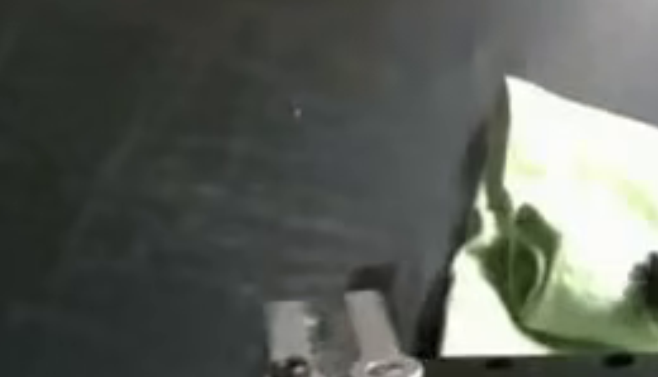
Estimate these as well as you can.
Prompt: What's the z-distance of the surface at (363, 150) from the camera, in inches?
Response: Around 10.7 inches.

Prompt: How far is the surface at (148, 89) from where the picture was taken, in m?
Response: Approximately 0.278 metres.

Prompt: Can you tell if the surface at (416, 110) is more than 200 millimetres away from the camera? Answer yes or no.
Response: Yes

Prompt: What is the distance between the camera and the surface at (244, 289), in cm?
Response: Close to 22.2 centimetres.

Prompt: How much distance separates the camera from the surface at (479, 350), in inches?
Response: Depth: 9.4 inches.

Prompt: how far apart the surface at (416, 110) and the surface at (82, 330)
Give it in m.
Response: It comes to 0.135 metres.

